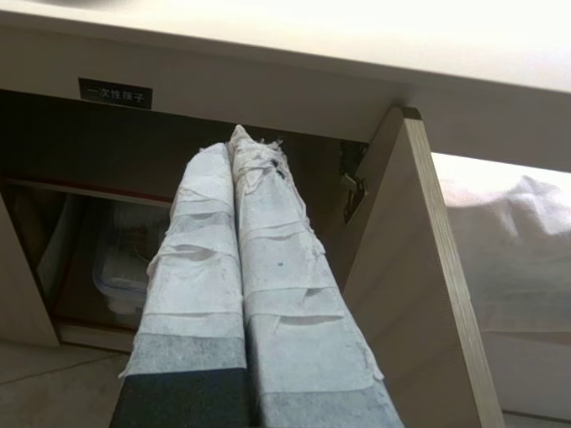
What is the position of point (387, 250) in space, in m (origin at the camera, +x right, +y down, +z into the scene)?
(0.082, 0.029, 0.472)

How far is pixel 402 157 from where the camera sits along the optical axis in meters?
0.451

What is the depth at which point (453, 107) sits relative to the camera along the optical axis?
0.465 meters

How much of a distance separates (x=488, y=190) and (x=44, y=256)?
720mm

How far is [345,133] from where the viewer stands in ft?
1.666

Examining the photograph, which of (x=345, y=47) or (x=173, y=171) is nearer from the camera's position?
(x=345, y=47)

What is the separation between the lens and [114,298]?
996mm

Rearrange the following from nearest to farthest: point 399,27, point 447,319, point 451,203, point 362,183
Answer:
1. point 447,319
2. point 399,27
3. point 362,183
4. point 451,203

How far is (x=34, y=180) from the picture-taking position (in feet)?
2.554

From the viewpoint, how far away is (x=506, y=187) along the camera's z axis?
780 millimetres

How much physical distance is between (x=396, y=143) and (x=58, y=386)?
0.954 meters

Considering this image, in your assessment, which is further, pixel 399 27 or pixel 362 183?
pixel 362 183

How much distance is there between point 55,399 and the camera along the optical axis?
1089 mm

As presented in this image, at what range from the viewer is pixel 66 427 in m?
1.067

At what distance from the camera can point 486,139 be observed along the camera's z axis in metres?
0.502

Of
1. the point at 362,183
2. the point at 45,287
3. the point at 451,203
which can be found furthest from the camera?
the point at 45,287

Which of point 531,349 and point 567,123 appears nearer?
point 567,123

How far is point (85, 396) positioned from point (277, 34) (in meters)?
0.959

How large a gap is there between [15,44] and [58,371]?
2.921ft

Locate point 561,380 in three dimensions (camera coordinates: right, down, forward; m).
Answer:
(0.495, 0.303, 1.109)

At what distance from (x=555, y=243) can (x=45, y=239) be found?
0.794 metres

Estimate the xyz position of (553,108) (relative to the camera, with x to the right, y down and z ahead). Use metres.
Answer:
(0.207, -0.084, 0.465)

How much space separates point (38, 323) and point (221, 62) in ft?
2.466
